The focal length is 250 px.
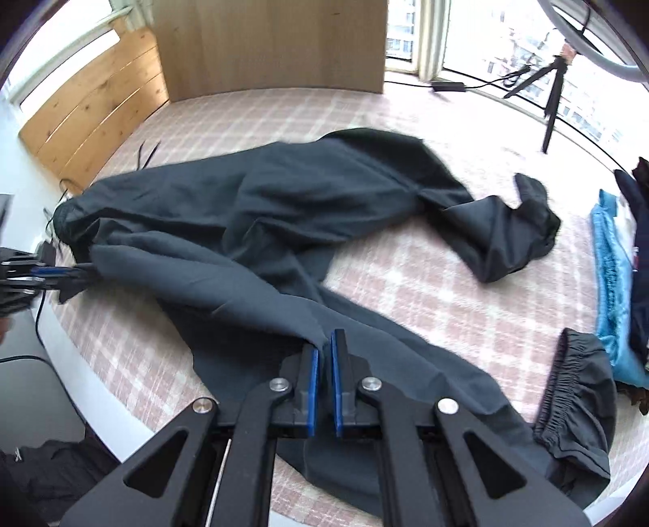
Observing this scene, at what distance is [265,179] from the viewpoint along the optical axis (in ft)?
0.658

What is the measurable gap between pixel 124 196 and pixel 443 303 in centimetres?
37.3

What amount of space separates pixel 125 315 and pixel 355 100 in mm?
459

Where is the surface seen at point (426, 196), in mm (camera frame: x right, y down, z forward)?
(90, -67, 201)

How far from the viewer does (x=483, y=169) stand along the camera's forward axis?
26.1cm

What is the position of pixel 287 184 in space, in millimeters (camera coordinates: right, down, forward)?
(-30, -71, 194)

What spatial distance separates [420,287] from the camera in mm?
208

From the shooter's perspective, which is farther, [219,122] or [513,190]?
[219,122]

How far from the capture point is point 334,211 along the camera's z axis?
199mm

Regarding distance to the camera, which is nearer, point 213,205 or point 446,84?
point 213,205

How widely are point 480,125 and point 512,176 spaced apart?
124 mm

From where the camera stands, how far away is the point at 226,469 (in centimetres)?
4.1

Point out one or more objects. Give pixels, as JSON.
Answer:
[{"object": "ring light tripod", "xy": [551, 106]}]

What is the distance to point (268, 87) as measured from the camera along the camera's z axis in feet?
1.310

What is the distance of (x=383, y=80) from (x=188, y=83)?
465mm

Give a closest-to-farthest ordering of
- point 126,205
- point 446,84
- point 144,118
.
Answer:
point 126,205 < point 446,84 < point 144,118

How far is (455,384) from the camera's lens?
130mm

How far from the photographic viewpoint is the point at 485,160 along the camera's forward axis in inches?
10.56
